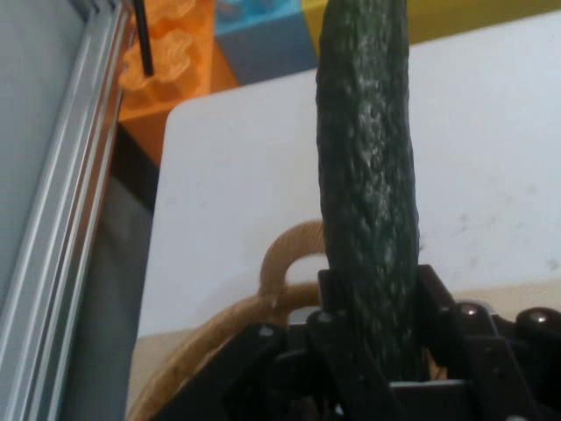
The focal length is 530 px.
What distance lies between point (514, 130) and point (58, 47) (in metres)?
0.588

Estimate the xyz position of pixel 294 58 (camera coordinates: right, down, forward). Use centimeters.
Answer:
(2.3, -25.5, 89.5)

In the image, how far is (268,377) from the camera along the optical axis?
12.6cm

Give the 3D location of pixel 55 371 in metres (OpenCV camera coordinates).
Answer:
(-0.220, 0.158, 0.523)

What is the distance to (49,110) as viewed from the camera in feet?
2.242

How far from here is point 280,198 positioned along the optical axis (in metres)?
0.502

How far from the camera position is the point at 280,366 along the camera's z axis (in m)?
0.127

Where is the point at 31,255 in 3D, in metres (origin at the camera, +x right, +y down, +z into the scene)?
(-0.264, 0.049, 0.567)

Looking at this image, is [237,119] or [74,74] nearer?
[237,119]

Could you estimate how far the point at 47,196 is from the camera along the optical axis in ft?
2.000

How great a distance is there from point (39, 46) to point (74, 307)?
1.155 feet

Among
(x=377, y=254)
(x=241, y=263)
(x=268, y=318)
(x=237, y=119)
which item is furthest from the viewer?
(x=237, y=119)

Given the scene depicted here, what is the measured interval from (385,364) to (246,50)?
801 mm

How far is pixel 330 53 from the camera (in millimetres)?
160

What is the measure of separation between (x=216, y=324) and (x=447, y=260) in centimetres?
19.0

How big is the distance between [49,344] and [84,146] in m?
0.242

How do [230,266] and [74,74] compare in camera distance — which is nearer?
[230,266]

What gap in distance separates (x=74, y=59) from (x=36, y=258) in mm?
327

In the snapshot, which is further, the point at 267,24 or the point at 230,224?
the point at 267,24

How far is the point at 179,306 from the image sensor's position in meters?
0.470

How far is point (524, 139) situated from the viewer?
18.33 inches

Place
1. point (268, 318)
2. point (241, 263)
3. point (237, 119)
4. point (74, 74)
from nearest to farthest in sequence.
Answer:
point (268, 318) → point (241, 263) → point (237, 119) → point (74, 74)

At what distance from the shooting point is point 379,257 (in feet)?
0.493
